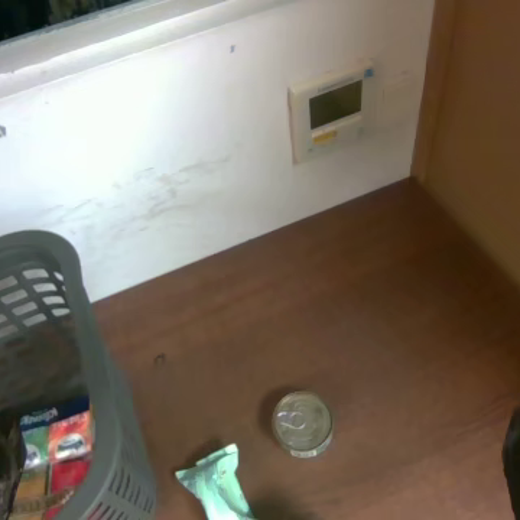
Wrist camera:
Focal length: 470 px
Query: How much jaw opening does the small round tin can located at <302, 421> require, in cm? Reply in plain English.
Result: The real width of the small round tin can located at <302, 421> is roughly 7.1 cm.
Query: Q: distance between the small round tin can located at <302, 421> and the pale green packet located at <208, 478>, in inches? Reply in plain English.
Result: Straight-line distance, the small round tin can located at <302, 421> to the pale green packet located at <208, 478>: 5.1 in.
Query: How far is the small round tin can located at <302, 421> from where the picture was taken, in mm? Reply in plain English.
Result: The small round tin can located at <302, 421> lies at roughly 582 mm from the camera.
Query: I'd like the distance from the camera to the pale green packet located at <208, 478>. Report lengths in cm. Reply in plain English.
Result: The camera is separated from the pale green packet located at <208, 478> by 53.5 cm.
